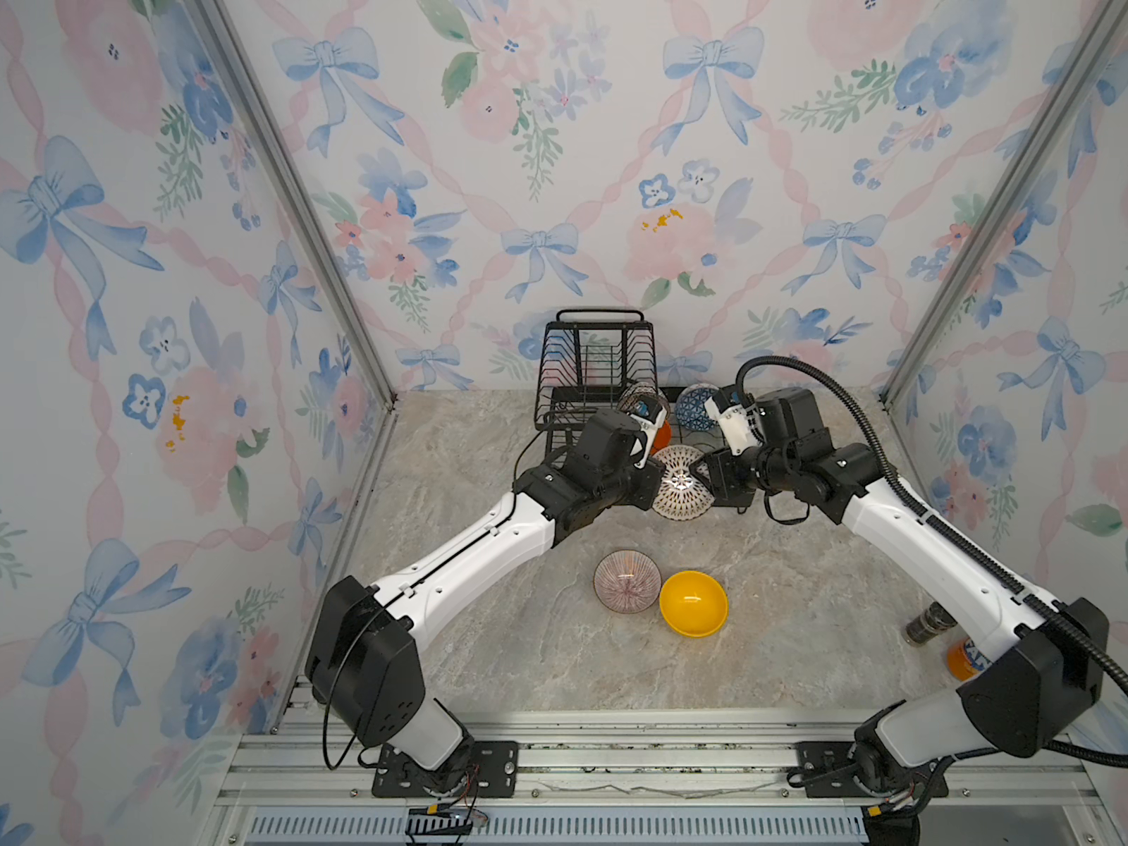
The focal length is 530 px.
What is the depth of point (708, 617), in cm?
87.6
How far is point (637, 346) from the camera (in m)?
0.970
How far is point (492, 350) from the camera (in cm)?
117.1
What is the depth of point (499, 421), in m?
1.183
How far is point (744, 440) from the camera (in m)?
0.713
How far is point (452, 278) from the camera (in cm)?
103.3
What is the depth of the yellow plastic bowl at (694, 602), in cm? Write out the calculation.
Real span ≈ 11.4 cm
Edges: (659, 602), (728, 602)
Span in pixels = 728 − 659 = 69 px
Distance = focal length × real span ÷ span in pixels = 530 × 11.4 ÷ 69 = 87.6 cm
